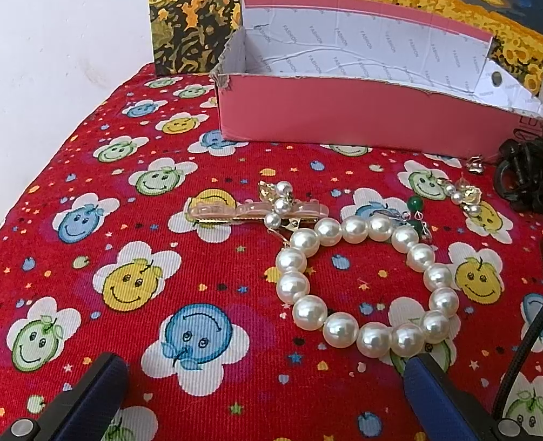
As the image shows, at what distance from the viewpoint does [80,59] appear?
15.39 inches

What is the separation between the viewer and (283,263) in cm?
13.9

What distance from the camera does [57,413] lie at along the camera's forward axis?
63mm

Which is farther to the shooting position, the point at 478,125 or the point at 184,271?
the point at 478,125

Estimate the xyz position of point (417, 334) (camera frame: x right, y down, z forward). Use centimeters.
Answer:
(5.5, 4.2, 11.1)

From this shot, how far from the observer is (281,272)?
0.458 feet

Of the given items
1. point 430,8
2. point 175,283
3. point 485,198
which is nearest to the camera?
point 175,283

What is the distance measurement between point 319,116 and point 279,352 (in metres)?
0.150

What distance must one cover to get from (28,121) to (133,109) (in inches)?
13.72

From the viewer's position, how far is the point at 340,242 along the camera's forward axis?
0.160m

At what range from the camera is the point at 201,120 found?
252 millimetres

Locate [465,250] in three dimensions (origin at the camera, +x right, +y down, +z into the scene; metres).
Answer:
(0.102, 0.013, 0.155)

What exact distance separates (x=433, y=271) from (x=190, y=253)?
0.365ft

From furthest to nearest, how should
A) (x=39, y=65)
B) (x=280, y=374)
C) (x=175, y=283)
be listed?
(x=39, y=65) > (x=175, y=283) > (x=280, y=374)

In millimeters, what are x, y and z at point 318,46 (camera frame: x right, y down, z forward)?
(51, -190, 324)

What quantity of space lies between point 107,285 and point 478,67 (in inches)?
16.51

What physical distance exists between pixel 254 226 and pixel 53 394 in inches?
4.77

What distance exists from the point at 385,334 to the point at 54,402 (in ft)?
0.367

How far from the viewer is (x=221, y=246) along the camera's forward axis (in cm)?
15.6

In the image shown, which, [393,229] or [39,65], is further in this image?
[39,65]

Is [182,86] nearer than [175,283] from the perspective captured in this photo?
No

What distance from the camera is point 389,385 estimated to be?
0.105 m

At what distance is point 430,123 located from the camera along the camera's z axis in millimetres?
202
